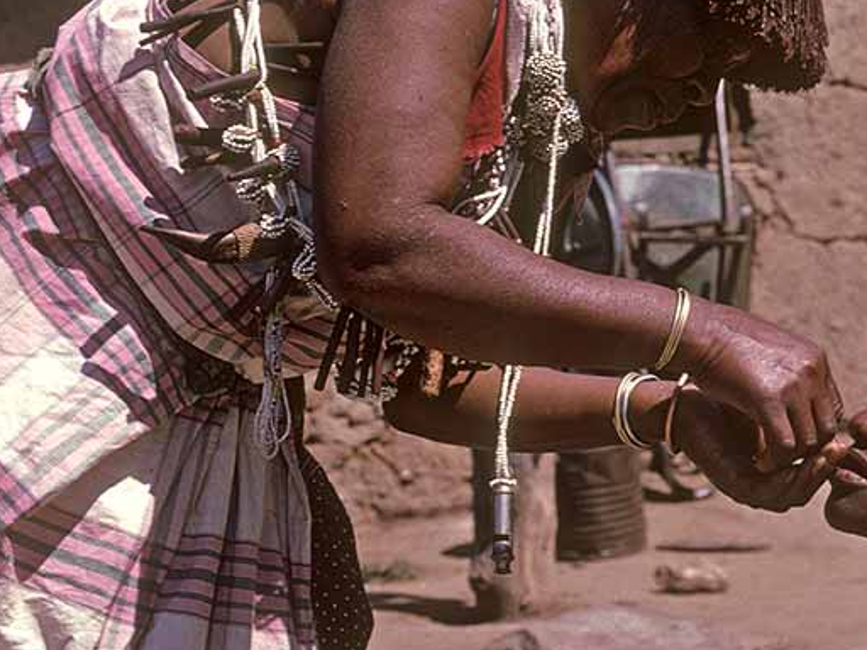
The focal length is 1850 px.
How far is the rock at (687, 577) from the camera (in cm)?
730.1
